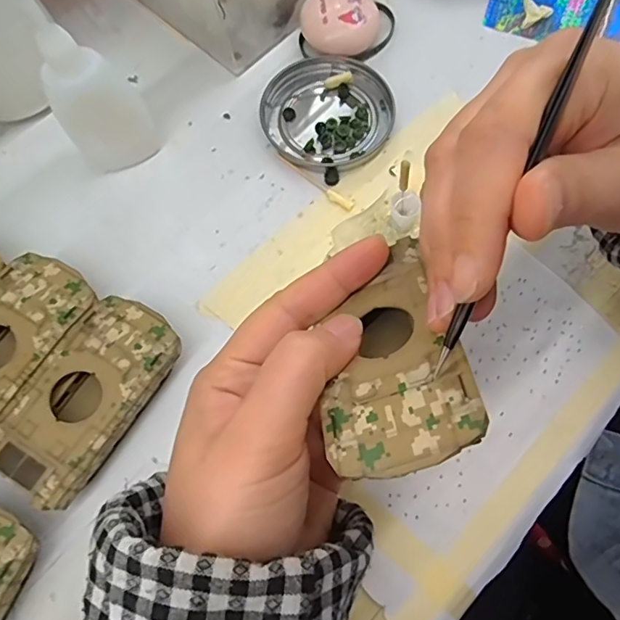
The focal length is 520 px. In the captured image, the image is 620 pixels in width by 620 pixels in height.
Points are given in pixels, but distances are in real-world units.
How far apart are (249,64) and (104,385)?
0.732ft

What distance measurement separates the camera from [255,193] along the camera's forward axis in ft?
1.034

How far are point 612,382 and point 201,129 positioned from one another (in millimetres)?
280

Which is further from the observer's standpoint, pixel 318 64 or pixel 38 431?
pixel 318 64

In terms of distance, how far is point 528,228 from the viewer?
132mm

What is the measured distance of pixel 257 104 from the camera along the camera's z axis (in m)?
0.329

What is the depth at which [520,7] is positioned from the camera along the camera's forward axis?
341 millimetres

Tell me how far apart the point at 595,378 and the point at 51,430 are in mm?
270

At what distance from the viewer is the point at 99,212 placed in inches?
12.38

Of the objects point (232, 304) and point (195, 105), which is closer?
point (232, 304)

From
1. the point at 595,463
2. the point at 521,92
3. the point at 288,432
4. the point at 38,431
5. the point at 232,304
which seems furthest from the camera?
the point at 595,463

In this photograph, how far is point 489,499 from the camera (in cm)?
24.3

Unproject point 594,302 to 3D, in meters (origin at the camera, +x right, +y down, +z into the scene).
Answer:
(0.158, -0.004, 0.274)

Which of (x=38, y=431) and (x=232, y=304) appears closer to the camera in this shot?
(x=38, y=431)

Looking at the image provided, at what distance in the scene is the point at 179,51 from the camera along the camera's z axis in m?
0.355

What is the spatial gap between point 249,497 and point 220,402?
0.042m

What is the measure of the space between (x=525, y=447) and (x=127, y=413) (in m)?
0.195

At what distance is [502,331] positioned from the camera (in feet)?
0.890

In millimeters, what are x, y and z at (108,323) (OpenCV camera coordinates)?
(-98, 7, 270)

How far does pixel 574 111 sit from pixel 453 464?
17.1cm

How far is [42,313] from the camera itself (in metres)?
0.273

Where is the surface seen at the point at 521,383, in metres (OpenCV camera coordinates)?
(0.111, 0.038, 0.260)

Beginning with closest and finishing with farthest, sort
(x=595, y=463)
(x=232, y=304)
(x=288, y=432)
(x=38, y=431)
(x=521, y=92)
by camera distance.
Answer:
(x=521, y=92) → (x=288, y=432) → (x=38, y=431) → (x=232, y=304) → (x=595, y=463)
